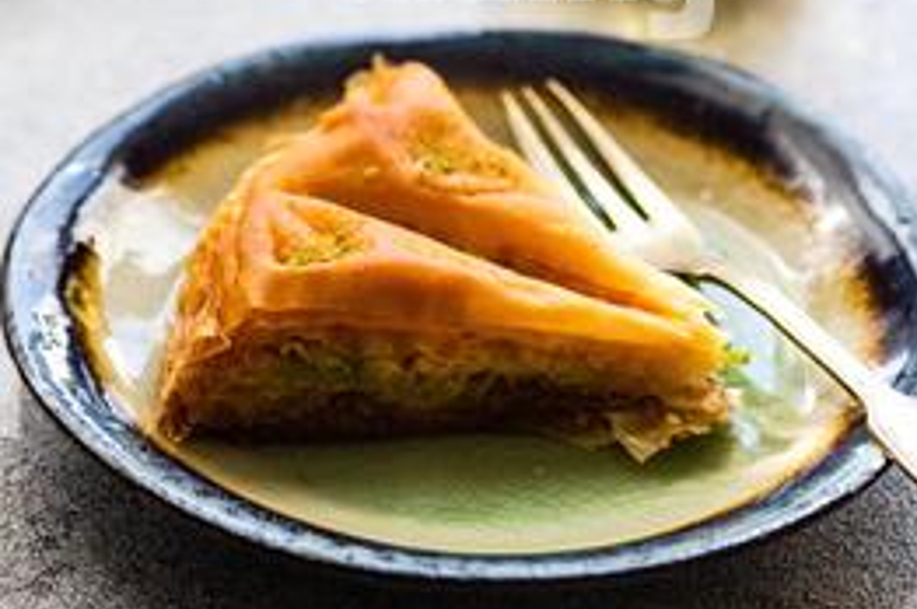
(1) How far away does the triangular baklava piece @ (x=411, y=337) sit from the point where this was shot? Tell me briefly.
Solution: The camera is 608 mm from the triangular baklava piece @ (x=411, y=337).
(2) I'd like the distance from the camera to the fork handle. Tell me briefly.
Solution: Its depth is about 608 mm.
